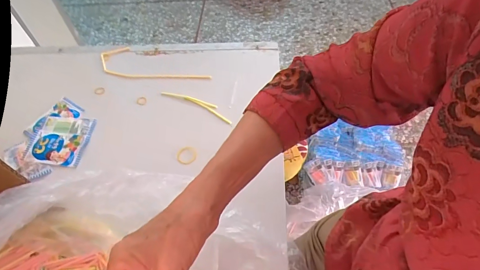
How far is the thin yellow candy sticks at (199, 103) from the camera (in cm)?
60.6
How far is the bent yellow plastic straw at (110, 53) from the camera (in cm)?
69.2
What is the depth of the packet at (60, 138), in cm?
57.1
